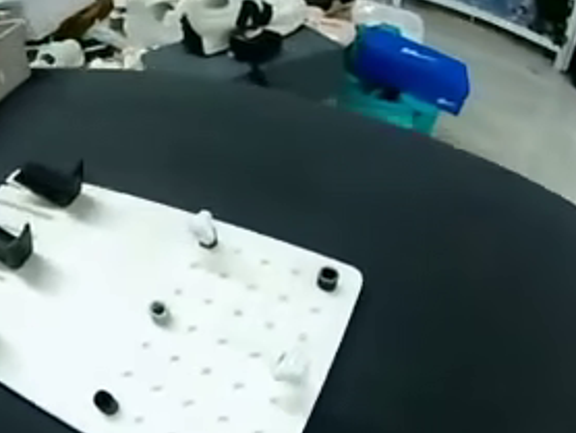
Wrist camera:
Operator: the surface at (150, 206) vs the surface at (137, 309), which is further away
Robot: The surface at (150, 206).
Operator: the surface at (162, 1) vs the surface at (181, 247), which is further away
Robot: The surface at (162, 1).
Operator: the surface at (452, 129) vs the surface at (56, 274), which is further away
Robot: The surface at (452, 129).
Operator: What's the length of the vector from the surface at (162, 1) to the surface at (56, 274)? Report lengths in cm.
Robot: Approximately 89.1 cm.
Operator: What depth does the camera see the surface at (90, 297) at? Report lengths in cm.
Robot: Approximately 24.7 cm.
